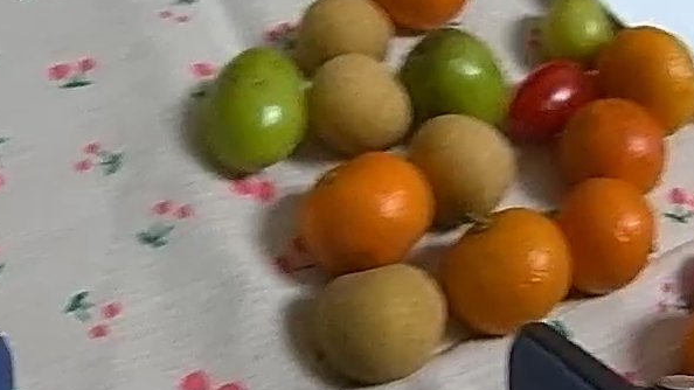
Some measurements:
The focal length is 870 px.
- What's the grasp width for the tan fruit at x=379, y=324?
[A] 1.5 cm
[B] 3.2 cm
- B
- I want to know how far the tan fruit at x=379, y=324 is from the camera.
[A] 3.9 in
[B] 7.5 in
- B
